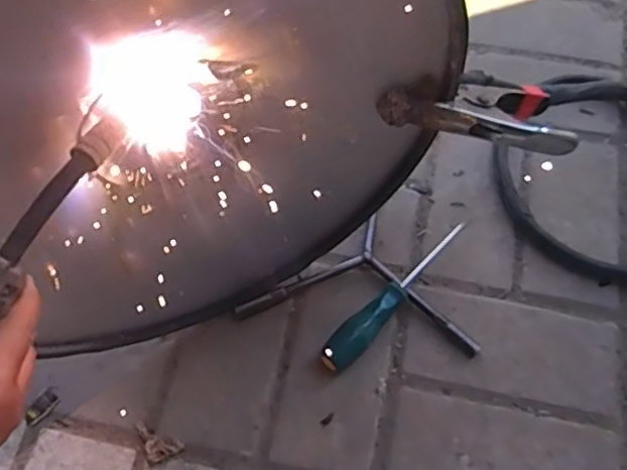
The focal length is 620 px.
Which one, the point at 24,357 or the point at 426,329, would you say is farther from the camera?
the point at 426,329

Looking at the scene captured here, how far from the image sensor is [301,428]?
53.3 cm

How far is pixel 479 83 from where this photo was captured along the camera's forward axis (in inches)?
19.64

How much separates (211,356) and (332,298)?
12.3 centimetres

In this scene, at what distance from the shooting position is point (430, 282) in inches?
23.21

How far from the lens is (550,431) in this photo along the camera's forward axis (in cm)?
52.6

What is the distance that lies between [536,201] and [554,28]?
0.239 m

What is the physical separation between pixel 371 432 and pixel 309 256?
16.5cm

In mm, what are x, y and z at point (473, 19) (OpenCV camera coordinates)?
(186, -250, 720)

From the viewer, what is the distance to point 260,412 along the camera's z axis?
0.541m

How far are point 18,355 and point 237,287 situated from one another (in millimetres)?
259

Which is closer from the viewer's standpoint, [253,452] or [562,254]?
[253,452]

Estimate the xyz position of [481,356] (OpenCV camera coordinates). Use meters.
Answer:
(0.151, 0.109, 0.556)

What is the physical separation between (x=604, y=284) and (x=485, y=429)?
0.180 m

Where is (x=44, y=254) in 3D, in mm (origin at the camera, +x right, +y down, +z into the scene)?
(-188, 14, 433)

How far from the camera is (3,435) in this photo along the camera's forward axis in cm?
32.2

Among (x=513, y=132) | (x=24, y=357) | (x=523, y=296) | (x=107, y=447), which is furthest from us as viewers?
(x=523, y=296)

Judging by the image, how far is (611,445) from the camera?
1.692ft

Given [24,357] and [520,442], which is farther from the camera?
[520,442]

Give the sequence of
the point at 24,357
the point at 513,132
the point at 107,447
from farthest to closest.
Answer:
the point at 107,447, the point at 513,132, the point at 24,357

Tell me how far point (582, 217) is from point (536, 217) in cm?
4.5

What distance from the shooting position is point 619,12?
0.734m

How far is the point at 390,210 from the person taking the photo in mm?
623
